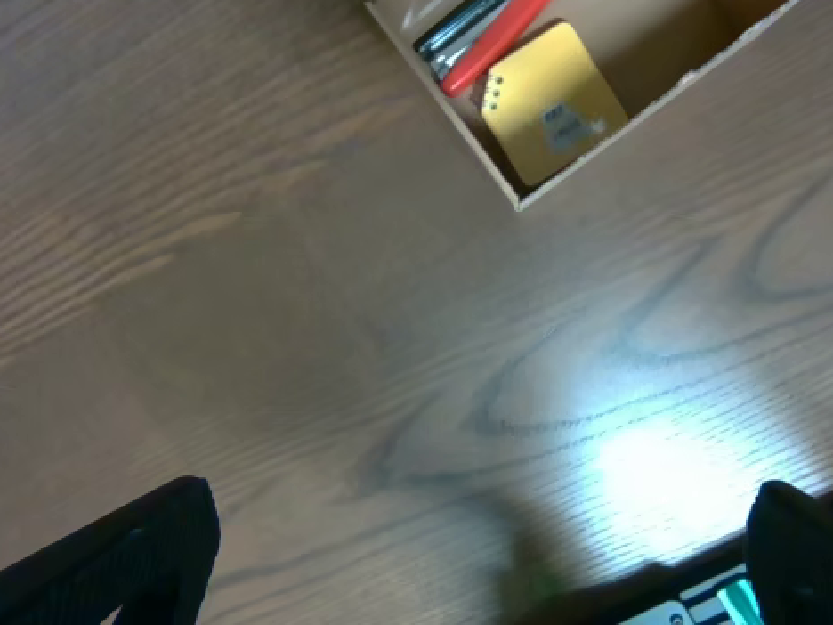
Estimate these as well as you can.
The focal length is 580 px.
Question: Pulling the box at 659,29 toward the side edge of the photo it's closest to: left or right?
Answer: right

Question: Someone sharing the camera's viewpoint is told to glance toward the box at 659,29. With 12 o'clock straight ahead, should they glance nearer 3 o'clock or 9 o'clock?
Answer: 3 o'clock

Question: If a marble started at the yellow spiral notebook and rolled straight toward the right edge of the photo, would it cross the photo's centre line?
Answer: no

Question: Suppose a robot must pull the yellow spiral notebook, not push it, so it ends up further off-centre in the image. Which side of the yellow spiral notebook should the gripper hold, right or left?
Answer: right

